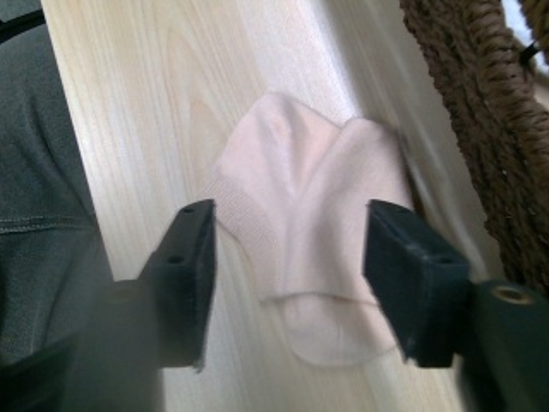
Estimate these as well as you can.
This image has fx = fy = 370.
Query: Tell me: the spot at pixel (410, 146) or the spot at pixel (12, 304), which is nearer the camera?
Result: The spot at pixel (410, 146).
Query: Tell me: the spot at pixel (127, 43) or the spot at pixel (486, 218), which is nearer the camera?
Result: The spot at pixel (486, 218).
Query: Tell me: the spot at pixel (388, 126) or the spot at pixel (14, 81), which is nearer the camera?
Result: The spot at pixel (388, 126).
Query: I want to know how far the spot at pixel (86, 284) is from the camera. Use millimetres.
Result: 283 mm.
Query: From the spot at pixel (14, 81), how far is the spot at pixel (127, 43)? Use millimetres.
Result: 153 mm.
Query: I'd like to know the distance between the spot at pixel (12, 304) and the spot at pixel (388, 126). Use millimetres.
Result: 293 mm.
